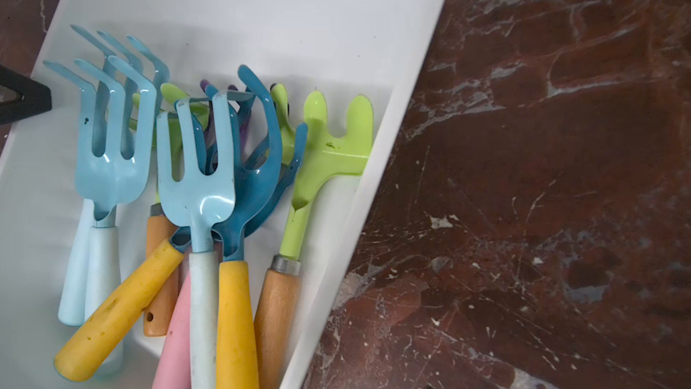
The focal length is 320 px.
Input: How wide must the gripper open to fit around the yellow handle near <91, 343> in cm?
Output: 2.2 centimeters
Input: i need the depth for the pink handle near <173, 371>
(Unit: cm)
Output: 20.2 centimeters
